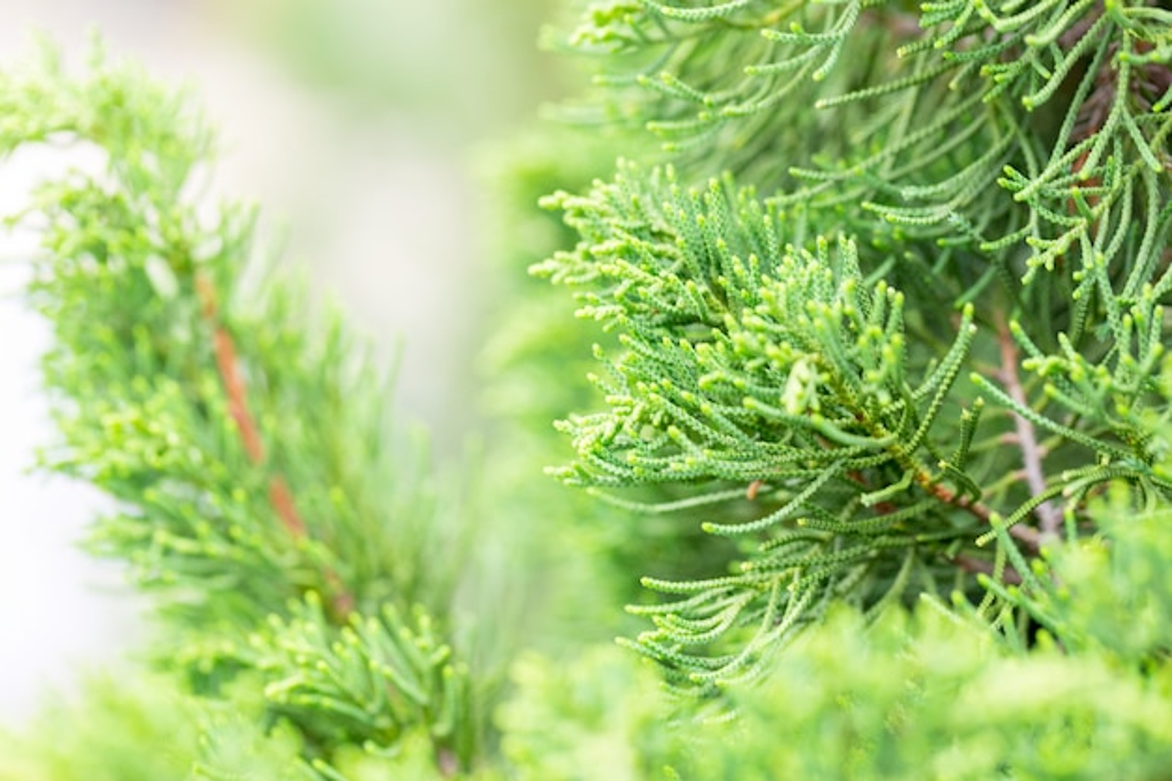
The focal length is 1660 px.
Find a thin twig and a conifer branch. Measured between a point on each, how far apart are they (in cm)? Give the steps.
Thin twig: pixel (255, 437), depth ~ 43.6 cm
Conifer branch: pixel (1026, 437), depth ~ 34.8 cm
Difference across the image ~ 17.9 cm
Depth difference = 43.6 - 34.8 = 8.8 cm
Total distance = sqrt(difference across the image**2 + depth difference**2) = sqrt(17.9**2 + 8.8**2) = 19.9 cm
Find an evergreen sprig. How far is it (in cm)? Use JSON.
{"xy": [764, 412], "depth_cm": 30.0}
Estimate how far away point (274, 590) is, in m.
0.418
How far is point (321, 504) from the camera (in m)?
0.431
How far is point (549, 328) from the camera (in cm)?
53.1
